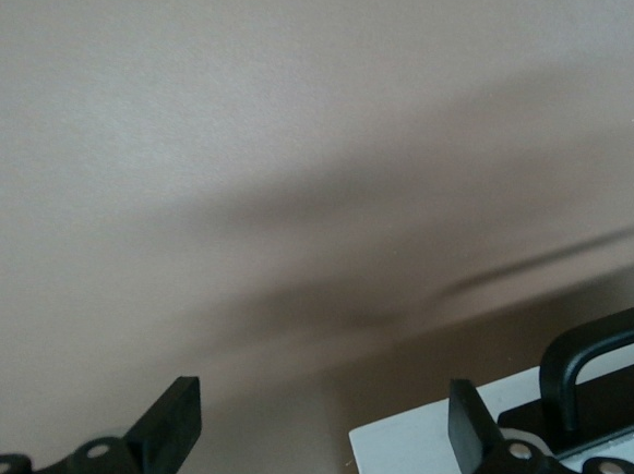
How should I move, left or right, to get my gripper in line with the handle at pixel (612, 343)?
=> right
